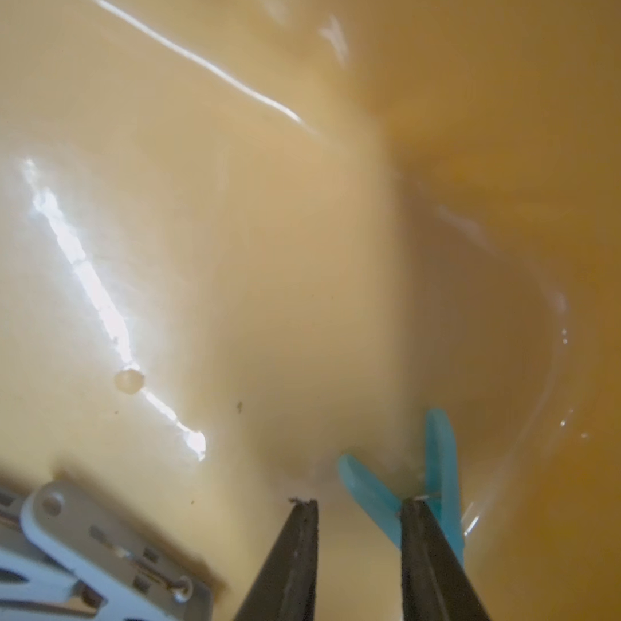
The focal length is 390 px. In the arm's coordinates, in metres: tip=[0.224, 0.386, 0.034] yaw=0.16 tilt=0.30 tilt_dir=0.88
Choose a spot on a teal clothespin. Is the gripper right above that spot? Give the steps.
Teal clothespin: at (439, 468)
Spot straight below the gripper: (354, 485)
Offset right in the picture ≈ 0.024 m
Offset up in the picture ≈ 0.002 m
Picture right, in the arm's axes = (cos(yaw), sin(yaw)) = (cos(0.16), sin(0.16)) = (0.987, 0.159)
Picture up, in the arm's axes = (-sin(yaw), cos(yaw)) = (-0.159, 0.987)
Move = offset right × picture right + offset up × picture up = 0.024 × (0.987, 0.159) + 0.002 × (-0.159, 0.987) = (0.023, 0.006) m
Target = tip + move = (0.224, 0.386) + (0.023, 0.006) = (0.247, 0.392) m
Length of the move = √(0.023² + 0.006²) = 0.024 m
Lined up (within 0.02 m)? 0.024 ≥ 0.02, so no
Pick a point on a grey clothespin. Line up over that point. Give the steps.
Grey clothespin: at (4, 551)
Spot straight below the gripper: (354, 485)
Offset right in the picture ≈ -0.079 m
Offset up in the picture ≈ 0.003 m
Picture right, in the arm's axes = (cos(yaw), sin(yaw)) = (cos(0.16), sin(0.16)) = (0.987, 0.159)
Picture up, in the arm's axes = (-sin(yaw), cos(yaw)) = (-0.159, 0.987)
Move = offset right × picture right + offset up × picture up = -0.079 × (0.987, 0.159) + 0.003 × (-0.159, 0.987) = (-0.078, -0.010) m
Target = tip + move = (0.224, 0.386) + (-0.078, -0.010) = (0.146, 0.376) m
Length of the move = √((-0.078)² + (-0.010)²) = 0.079 m
Lined up before moving (within 0.02 m)? 0.079 ≥ 0.02, so no
